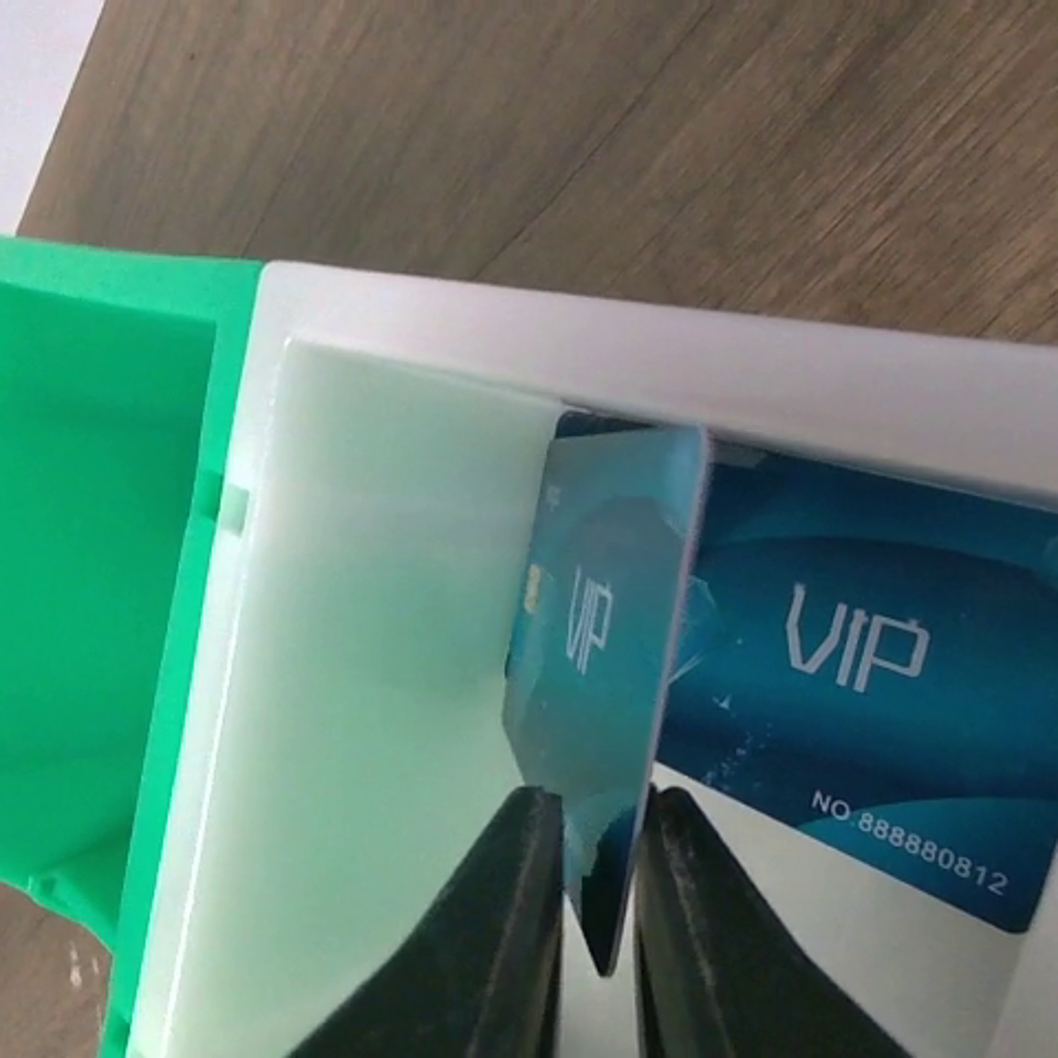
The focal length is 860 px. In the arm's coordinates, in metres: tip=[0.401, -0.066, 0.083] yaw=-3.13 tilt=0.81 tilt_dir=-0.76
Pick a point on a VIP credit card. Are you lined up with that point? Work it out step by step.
VIP credit card: at (895, 640)
Spot straight below the gripper: (773, 778)
Gap right in the picture ≈ 0.019 m
Gap up in the picture ≈ 0.021 m
Picture right, in the arm's axes = (cos(yaw), sin(yaw)) = (cos(-3.13), sin(-3.13)) = (-1.000, -0.012)
Picture up, in the arm's axes = (-sin(yaw), cos(yaw)) = (0.012, -1.000)
Move = gap right × picture right + gap up × picture up = 0.019 × (-1.000, -0.012) + 0.021 × (0.012, -1.000) = (-0.019, -0.021) m
New position = tip + move = (0.401, -0.066) + (-0.019, -0.021) = (0.382, -0.087) m
Distance to move = √((-0.019)² + (-0.021)²) = 0.028 m
Lined up (within 0.02 m)? 0.028 ≥ 0.02, so no
